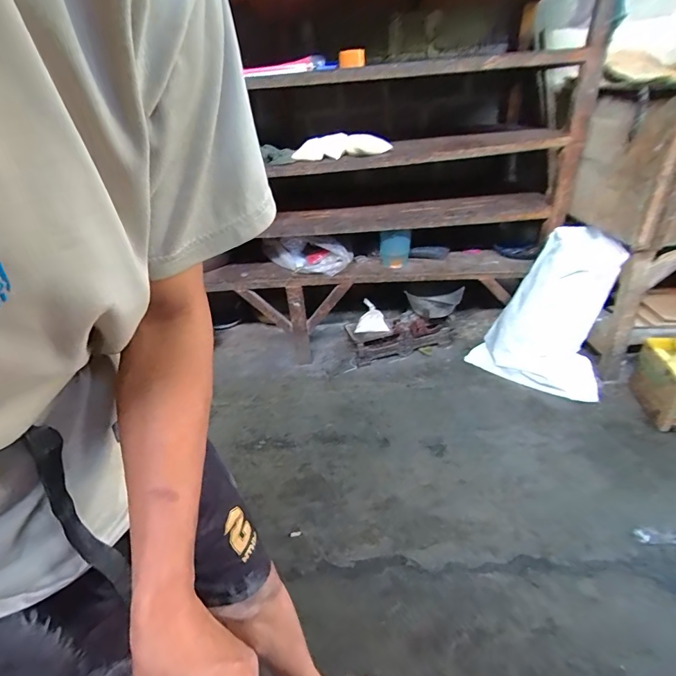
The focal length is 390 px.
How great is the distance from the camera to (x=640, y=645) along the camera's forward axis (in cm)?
81.0

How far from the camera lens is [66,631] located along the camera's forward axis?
0.38 meters

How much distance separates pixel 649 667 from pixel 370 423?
904 millimetres

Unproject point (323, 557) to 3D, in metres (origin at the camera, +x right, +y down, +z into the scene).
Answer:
(-0.039, 0.578, 1.018)

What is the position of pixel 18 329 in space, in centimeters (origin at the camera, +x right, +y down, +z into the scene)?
(-14.4, -0.4, 17.4)

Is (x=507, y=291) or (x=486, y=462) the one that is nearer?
(x=486, y=462)

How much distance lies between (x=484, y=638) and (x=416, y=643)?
146 millimetres

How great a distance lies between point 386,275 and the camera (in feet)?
5.12

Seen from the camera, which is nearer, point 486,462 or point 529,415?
point 486,462

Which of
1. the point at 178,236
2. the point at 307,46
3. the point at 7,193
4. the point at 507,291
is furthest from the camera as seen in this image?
the point at 507,291

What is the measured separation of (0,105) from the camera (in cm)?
13.1

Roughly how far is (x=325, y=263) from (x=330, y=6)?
852 mm

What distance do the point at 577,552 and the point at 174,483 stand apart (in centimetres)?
109.6

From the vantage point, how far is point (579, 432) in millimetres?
1313

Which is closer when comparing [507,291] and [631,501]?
[631,501]

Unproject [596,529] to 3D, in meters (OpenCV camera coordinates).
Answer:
(0.680, 0.505, 1.019)

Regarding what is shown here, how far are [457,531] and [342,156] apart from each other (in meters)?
1.24

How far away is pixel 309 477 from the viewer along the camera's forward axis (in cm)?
125.7

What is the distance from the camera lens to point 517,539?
1.03 m

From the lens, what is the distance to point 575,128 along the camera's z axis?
122.8 cm

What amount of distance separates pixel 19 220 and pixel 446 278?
153.6 centimetres

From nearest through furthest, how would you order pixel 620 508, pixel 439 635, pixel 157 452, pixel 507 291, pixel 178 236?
pixel 178 236, pixel 157 452, pixel 439 635, pixel 620 508, pixel 507 291

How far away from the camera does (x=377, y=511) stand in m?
1.13
